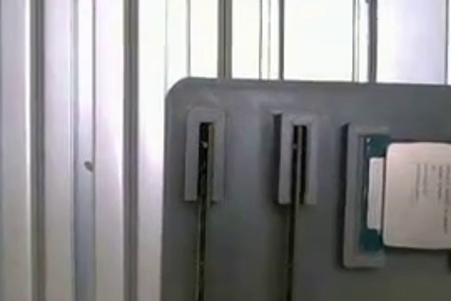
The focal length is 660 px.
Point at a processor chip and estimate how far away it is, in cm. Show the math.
Location: (431, 178)
Opposite edges: (429, 249), (433, 143)
Apparent size = sqrt((433 - 429)^2 + (249 - 143)^2) = 106 px
Physical size ≈ 4.2 cm
Depth = focal length * physical size / apparent size = 660 * 4.2 / 106 = 26.2 cm
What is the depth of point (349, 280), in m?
0.28
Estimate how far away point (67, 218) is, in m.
0.28
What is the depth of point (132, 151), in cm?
28.3
